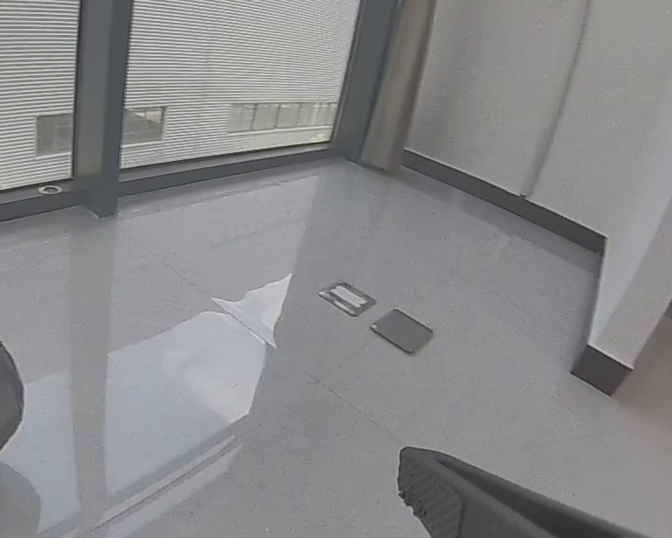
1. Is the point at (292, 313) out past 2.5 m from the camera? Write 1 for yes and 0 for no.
0
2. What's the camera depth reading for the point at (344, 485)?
approximately 0.72 m
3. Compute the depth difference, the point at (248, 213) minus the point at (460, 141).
approximately -0.84 m
